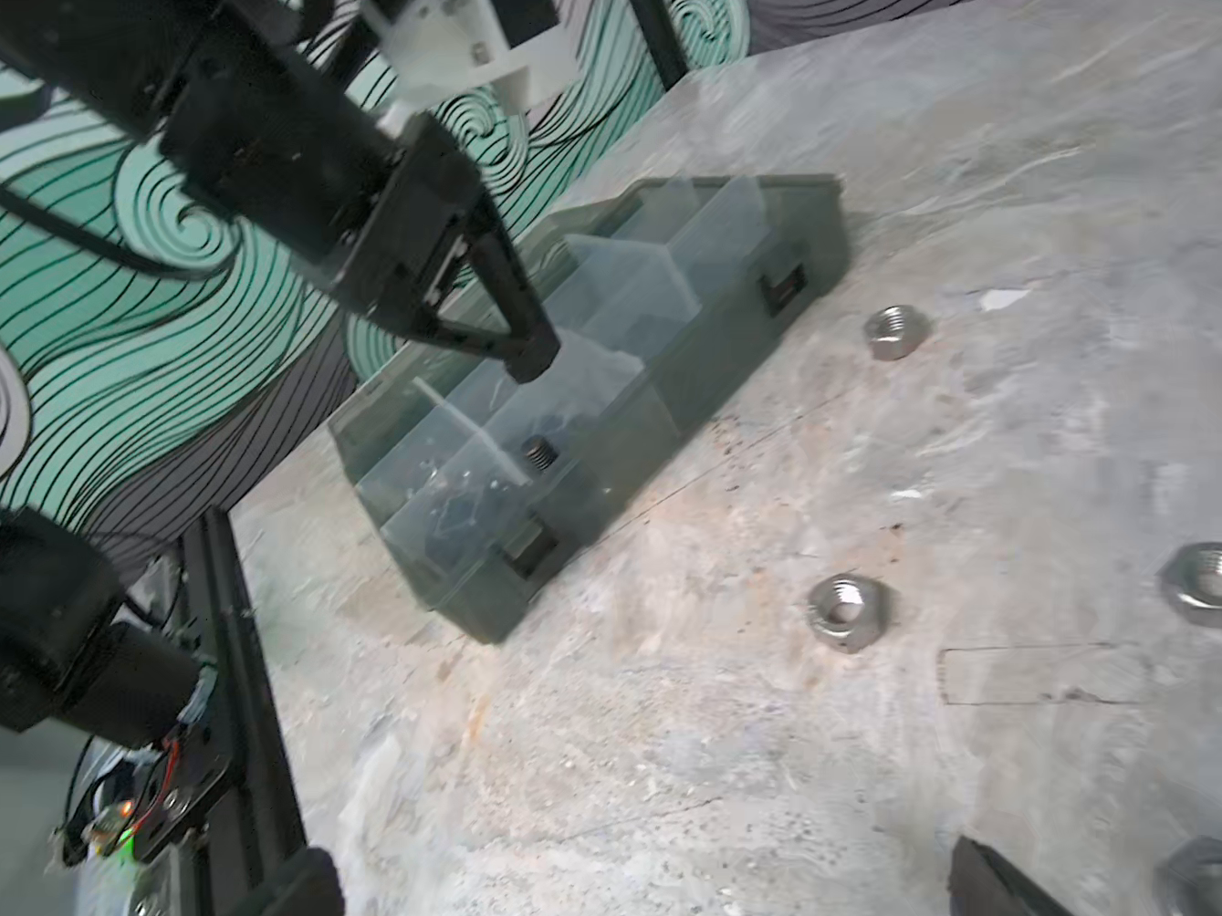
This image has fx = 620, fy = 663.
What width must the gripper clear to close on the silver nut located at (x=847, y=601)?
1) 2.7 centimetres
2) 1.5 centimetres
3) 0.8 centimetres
1
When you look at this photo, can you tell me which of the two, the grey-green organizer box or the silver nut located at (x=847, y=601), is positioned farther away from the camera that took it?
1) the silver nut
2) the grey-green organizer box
2
